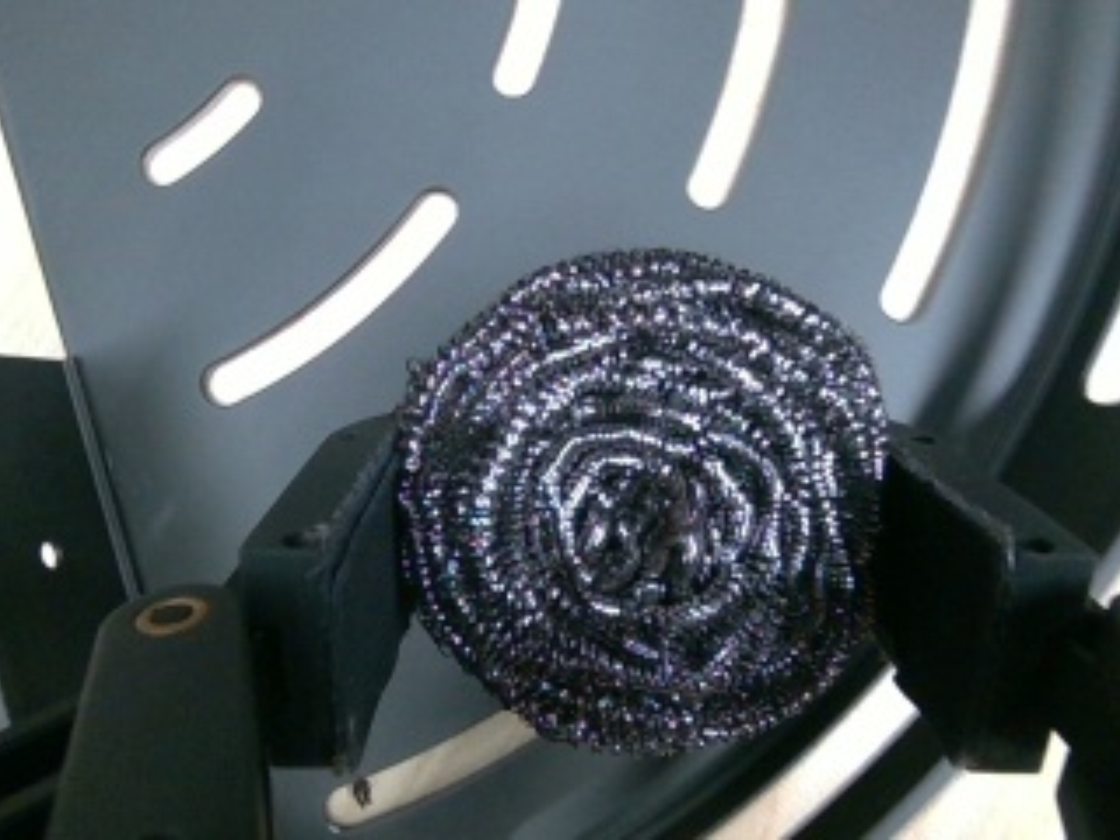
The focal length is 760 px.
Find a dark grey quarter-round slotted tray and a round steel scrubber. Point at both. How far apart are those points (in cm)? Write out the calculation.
Dark grey quarter-round slotted tray: at (190, 260), depth ≈ 13.9 cm
Round steel scrubber: at (645, 411), depth ≈ 8.1 cm
Gap in the image plane ≈ 8.2 cm
Depth gap = 13.9 - 8.1 = 5.8 cm
Straight-line distance = √(gap in the image plane² + depth gap²) = √(8.2² + 5.8²) = 10.0 cm
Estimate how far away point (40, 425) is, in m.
0.127
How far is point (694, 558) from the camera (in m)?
0.082
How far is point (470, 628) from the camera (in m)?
0.085
